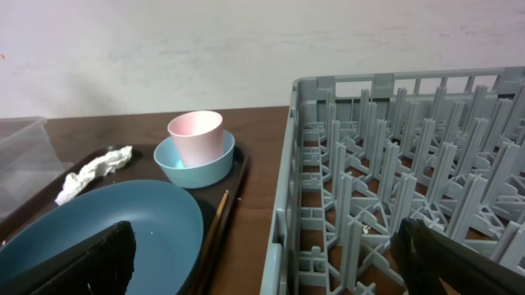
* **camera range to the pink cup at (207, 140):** 348mm
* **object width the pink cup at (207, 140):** 68mm
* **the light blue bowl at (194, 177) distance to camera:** 360mm
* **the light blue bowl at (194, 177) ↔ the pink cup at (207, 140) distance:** 55mm
